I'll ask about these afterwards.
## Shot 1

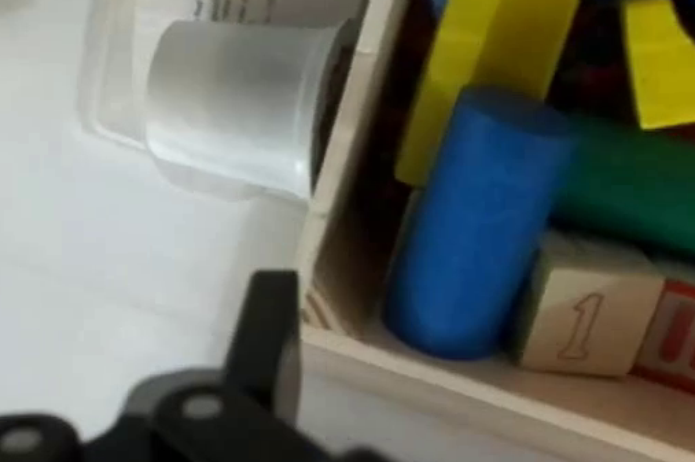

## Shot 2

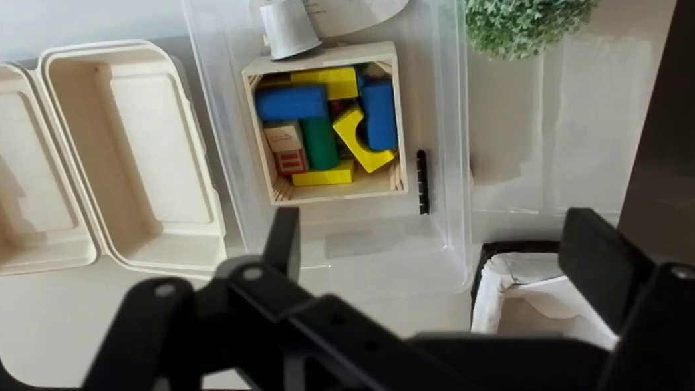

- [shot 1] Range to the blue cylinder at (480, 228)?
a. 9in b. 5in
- a
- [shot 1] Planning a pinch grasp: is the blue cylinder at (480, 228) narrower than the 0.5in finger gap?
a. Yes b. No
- b
